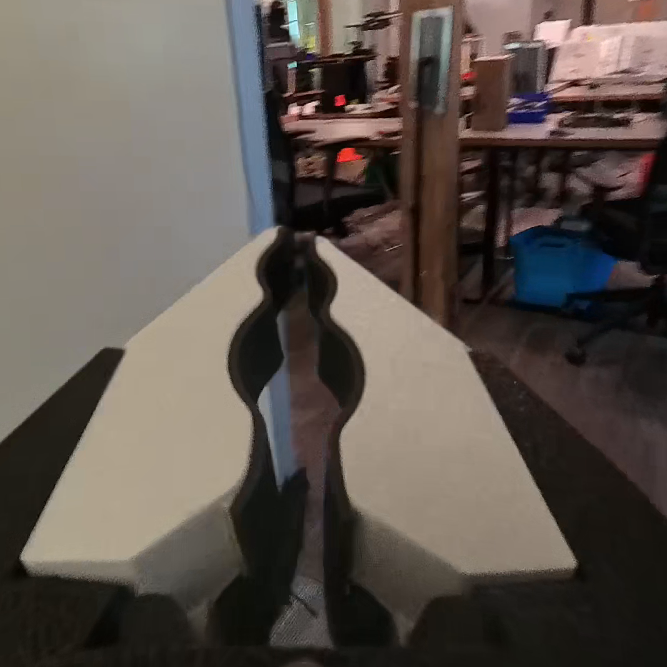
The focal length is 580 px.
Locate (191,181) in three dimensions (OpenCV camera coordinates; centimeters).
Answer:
(-21.6, -23.1, 84.0)

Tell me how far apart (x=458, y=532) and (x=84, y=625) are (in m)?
0.042

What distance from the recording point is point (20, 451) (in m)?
0.076

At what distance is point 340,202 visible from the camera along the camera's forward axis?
7.905 ft

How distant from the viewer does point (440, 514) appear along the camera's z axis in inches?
2.84

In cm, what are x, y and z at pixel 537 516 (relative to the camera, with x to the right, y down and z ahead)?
(2.4, 2.2, 7.3)

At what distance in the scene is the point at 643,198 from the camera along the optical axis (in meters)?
1.877

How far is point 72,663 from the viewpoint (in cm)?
5.3

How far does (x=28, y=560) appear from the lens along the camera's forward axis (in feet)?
0.209

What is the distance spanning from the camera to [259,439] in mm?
80

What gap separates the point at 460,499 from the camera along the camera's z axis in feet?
0.244

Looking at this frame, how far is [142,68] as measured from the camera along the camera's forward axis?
0.720 meters

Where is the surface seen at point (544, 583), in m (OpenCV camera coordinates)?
(0.023, 0.027, 0.067)
